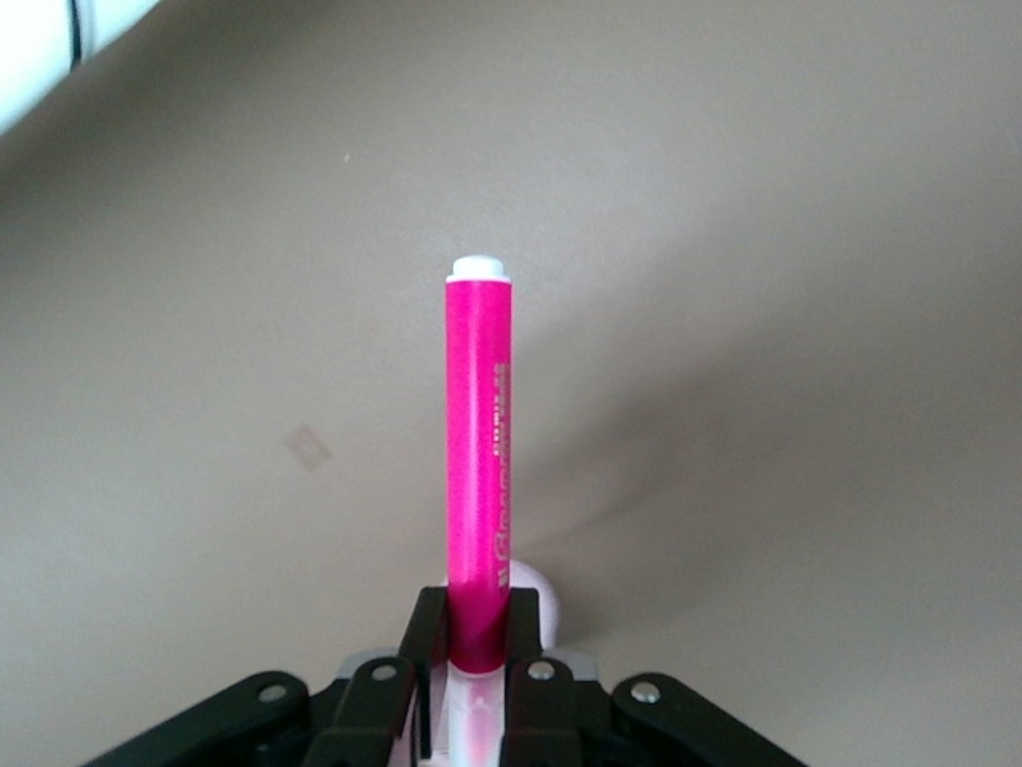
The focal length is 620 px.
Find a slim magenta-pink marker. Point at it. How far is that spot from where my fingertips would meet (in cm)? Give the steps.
Where the fingertips would meet: pixel (477, 624), depth ≈ 16.4 cm
Slim magenta-pink marker: pixel (476, 286), depth ≈ 13.6 cm
Forward = object depth - fingertip depth = 13.6 - 16.4 = -2.8 cm
Right of the fingertips ≈ 0.2 cm
Down from the fingertips ≈ -8.5 cm
Straight-line distance = sqrt(forward^2 + right^2 + down^2) = sqrt((-2.8)^2 + 0.2^2 + (-8.5)^2) = 9.0 cm
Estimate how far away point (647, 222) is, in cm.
36.9
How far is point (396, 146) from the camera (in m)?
0.376
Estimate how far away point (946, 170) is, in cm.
34.6
